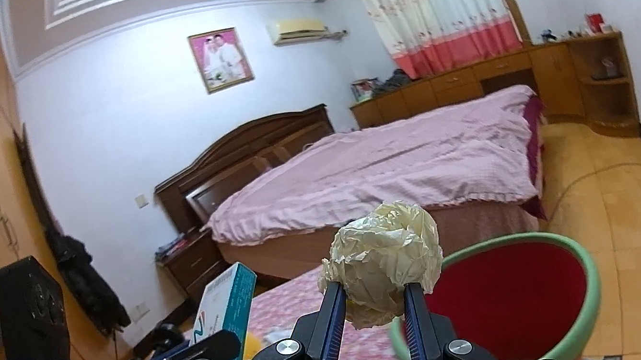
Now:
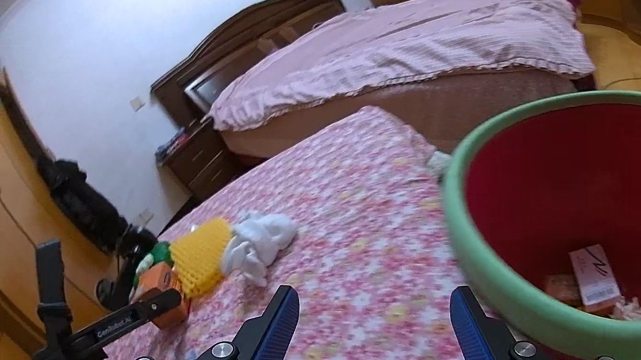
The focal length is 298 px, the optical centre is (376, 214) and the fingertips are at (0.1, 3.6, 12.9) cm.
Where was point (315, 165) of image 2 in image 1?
[313, 297]
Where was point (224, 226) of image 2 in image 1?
[249, 333]
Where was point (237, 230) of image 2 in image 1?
[267, 338]
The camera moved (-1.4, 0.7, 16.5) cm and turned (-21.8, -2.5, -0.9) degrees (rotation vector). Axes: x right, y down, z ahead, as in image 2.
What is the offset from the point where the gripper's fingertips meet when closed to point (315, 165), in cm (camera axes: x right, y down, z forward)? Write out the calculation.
In image 1: (313, 297)
Lens distortion: too large to triangulate
Depth ≈ 35.1 cm
Right of the camera ≈ -7.5 cm
Down from the camera ≈ -5.9 cm
Offset = (right, down, depth) − fingertips = (-7.5, -5.9, 35.1) − (0.1, 3.6, 12.9) = (-7.6, -9.5, 22.2) cm
Would the fingertips close on that exact spot? no
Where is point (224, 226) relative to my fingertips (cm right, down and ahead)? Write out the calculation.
In image 1: (249, 333)
Lens distortion: too large to triangulate
Depth ≈ 30.2 cm
Right of the camera ≈ -17.1 cm
Down from the camera ≈ 1.3 cm
Offset = (right, down, depth) − fingertips = (-17.1, 1.3, 30.2) − (0.1, 3.6, 12.9) = (-17.2, -2.3, 17.3) cm
Would the fingertips close on that exact spot? no
